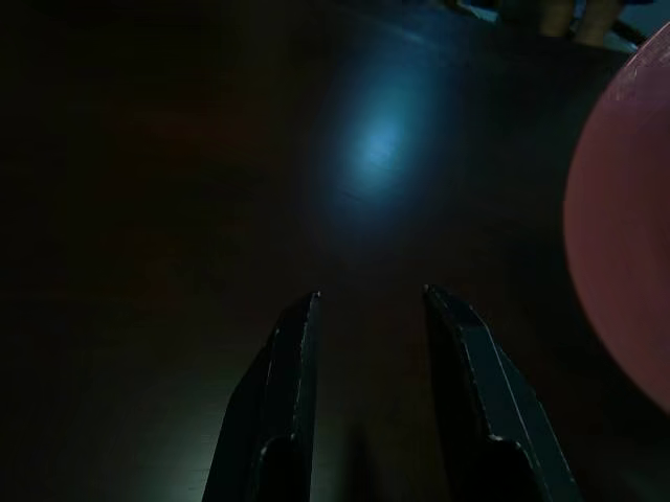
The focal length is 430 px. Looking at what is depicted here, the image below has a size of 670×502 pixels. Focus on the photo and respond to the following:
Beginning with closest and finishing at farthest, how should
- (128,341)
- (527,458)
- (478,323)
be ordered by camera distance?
(527,458) < (478,323) < (128,341)

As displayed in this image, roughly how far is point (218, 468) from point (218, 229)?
5.39 inches

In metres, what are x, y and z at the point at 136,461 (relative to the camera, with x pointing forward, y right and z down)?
(0.127, -0.061, 0.063)

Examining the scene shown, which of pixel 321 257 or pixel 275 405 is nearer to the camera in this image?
pixel 275 405

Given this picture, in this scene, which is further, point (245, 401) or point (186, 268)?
point (186, 268)

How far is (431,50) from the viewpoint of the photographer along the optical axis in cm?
38.6

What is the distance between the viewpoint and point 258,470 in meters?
0.061

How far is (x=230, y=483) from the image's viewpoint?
2.42 inches

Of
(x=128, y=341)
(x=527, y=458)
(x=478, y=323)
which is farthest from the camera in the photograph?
(x=128, y=341)

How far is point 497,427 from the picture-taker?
2.56 inches

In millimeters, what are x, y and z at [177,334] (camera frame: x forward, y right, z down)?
(155, -59, 31)

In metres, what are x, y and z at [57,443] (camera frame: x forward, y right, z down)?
(0.124, -0.083, 0.057)

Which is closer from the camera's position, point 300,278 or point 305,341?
point 305,341

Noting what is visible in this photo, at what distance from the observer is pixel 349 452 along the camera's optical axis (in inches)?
5.57

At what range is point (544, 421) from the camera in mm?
68

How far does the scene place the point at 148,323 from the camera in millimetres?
154

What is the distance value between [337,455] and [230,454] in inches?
3.33

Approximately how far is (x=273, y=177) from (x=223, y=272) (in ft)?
0.219

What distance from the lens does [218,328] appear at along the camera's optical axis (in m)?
0.160

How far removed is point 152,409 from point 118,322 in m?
0.035

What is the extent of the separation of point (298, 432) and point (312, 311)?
3.3 centimetres

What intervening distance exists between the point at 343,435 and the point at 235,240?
0.307 feet

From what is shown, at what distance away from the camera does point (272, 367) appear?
7.5 cm
